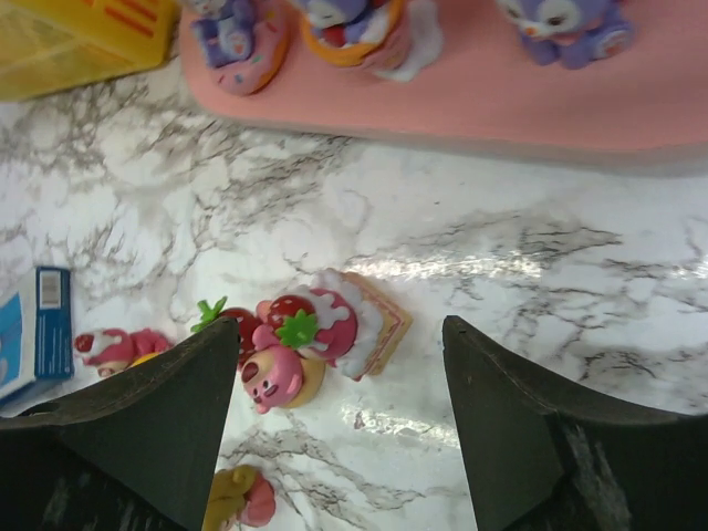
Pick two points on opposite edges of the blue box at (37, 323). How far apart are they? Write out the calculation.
Real size: about 12.5 cm
Opposite edges: (37, 268), (37, 394)
Apparent size = 394 - 268 = 126 px
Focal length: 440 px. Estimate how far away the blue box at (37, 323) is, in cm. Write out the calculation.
Distance from the camera = focal length * real size / apparent size = 440 * 12.5 / 126 = 43.7 cm
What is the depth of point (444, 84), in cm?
19.5
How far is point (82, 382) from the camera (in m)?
0.410
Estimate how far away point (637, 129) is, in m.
0.151
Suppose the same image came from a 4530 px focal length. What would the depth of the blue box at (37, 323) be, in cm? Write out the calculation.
Distance from the camera = focal length * real size / apparent size = 4530 * 12.5 / 126 = 449.4 cm
